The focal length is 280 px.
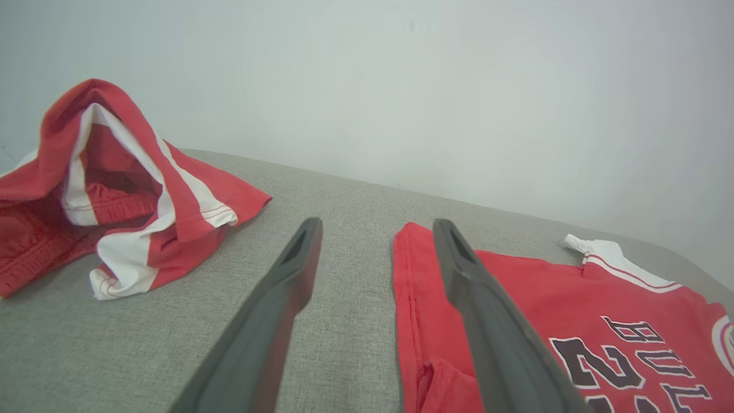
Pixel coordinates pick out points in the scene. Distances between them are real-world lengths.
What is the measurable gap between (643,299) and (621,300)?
0.140 feet

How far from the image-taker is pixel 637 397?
21.3 centimetres

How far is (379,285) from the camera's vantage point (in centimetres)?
25.2

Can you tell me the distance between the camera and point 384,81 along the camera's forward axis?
0.542 meters

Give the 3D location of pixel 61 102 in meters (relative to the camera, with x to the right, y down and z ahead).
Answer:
(-0.203, -0.077, 0.172)

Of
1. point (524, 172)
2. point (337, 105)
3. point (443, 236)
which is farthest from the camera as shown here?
point (524, 172)

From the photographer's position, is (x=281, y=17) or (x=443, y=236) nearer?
(x=443, y=236)

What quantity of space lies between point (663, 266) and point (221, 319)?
63.7 cm

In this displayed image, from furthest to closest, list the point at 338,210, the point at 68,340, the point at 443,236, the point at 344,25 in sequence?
the point at 344,25
the point at 338,210
the point at 68,340
the point at 443,236

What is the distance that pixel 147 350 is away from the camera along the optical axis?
0.569 feet

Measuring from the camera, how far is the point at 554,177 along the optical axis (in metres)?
0.644

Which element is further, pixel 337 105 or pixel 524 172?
pixel 524 172

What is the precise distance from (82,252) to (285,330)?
253 millimetres

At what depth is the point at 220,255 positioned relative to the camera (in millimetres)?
246

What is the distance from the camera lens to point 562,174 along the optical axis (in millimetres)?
642

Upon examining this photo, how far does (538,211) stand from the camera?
0.689 metres

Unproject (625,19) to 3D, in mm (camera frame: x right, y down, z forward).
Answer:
(484, -376, 489)

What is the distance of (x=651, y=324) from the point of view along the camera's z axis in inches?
11.33

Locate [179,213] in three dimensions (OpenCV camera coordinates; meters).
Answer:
(-0.135, -0.004, 0.197)

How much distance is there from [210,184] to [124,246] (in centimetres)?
8.8

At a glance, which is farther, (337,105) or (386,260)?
(337,105)

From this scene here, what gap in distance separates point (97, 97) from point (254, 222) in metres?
0.156

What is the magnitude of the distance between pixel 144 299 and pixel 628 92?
853 mm
